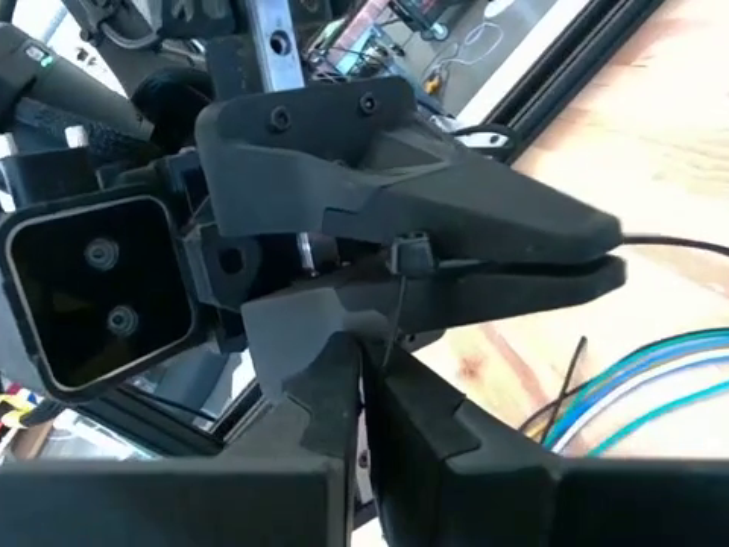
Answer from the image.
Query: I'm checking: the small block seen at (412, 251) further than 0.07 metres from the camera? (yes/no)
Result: Yes.
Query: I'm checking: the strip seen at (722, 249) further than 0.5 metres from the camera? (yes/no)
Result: No.
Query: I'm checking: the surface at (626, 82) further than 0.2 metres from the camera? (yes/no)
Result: Yes.
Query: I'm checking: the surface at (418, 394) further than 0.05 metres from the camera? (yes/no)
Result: Yes.
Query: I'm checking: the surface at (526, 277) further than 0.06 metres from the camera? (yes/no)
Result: Yes.
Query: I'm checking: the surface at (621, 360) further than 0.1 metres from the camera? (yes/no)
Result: Yes.
